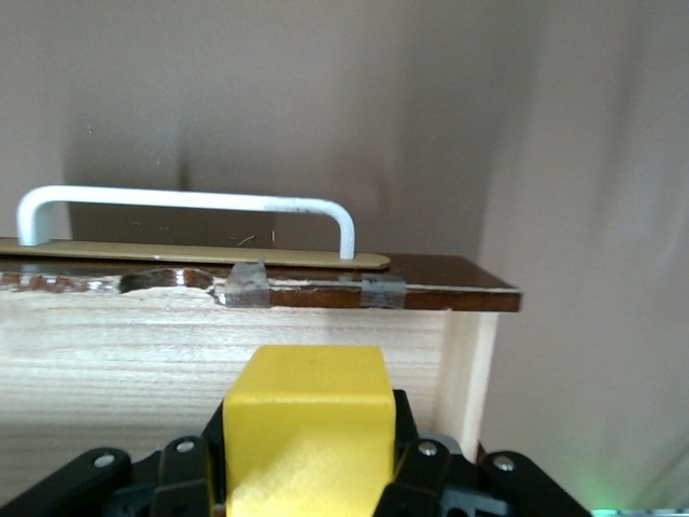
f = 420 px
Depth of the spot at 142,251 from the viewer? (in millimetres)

Maybe 210 millimetres.

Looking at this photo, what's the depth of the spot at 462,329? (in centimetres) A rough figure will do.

25 centimetres or so.

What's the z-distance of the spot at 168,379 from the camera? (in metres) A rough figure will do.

About 0.27 metres from the camera.

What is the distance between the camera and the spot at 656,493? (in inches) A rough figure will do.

It's about 20 inches away.

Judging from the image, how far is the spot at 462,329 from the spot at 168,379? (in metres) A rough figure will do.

Somewhere around 0.19 metres.

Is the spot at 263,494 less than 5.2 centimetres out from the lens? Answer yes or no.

No

